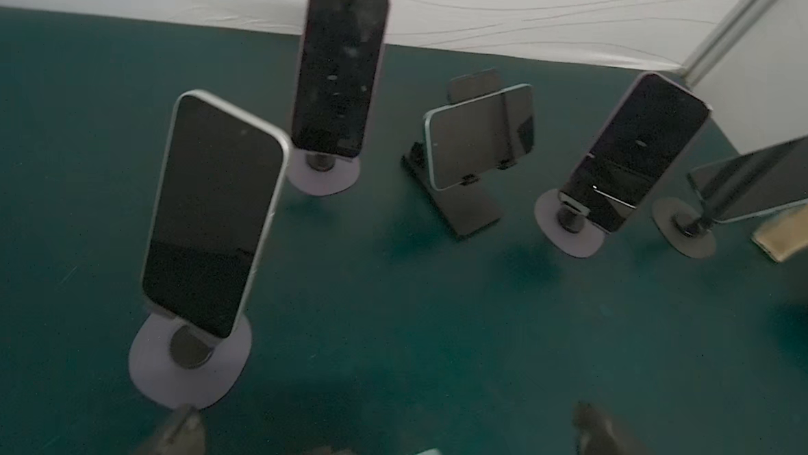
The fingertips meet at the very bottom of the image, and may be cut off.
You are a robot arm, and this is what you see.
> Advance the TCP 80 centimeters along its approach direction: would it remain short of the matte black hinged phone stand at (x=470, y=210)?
No
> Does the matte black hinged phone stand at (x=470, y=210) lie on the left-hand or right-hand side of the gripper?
right
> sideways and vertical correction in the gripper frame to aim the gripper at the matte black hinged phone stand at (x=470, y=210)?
Right 9.5 centimeters; down 17.2 centimeters
